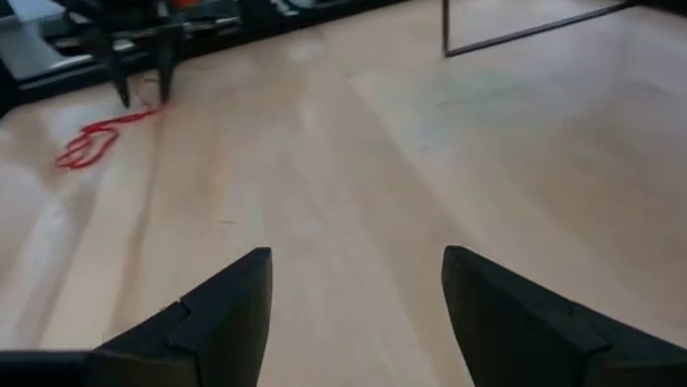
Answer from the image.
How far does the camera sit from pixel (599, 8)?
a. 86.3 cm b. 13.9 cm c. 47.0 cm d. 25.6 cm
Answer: c
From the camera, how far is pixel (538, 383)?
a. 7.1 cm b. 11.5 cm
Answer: a
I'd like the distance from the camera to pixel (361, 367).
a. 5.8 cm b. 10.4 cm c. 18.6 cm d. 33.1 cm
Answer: c
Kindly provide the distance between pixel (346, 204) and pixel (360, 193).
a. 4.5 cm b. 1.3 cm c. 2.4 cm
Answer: b
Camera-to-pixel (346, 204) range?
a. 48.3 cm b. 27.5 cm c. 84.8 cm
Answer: b
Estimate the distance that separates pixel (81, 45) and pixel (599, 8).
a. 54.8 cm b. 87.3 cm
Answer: a
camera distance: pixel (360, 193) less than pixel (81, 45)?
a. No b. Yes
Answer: b
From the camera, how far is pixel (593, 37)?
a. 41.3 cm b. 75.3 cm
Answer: a
